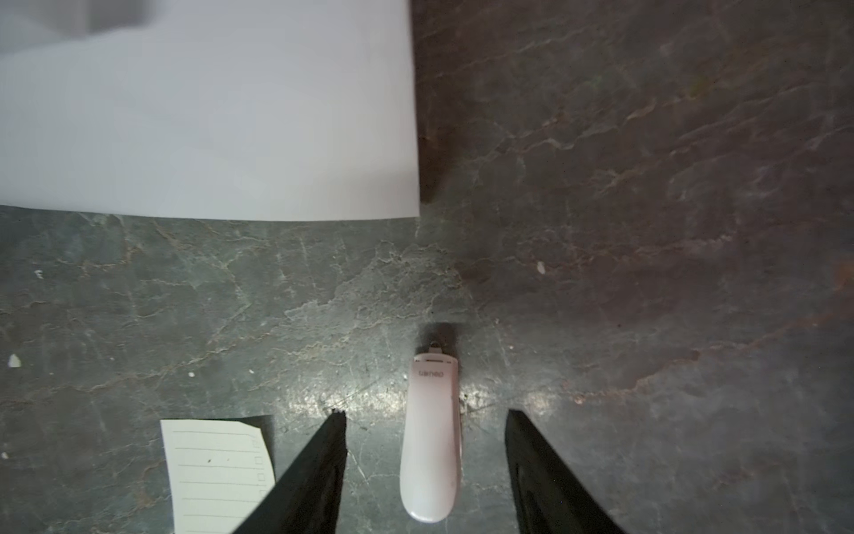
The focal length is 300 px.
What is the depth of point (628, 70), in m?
0.135
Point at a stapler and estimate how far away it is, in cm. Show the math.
Position in the image: (432, 439)
Edges: (403, 431), (461, 435)
Size in the image = √((461 - 403)² + (435 - 431)²) = 58 px
Physical size ≈ 2.5 cm
Distance = focal length · physical size / size in the image = 300 · 2.5 / 58 = 12.9 cm
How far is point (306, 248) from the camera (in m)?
0.161
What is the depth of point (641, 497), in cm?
15.0
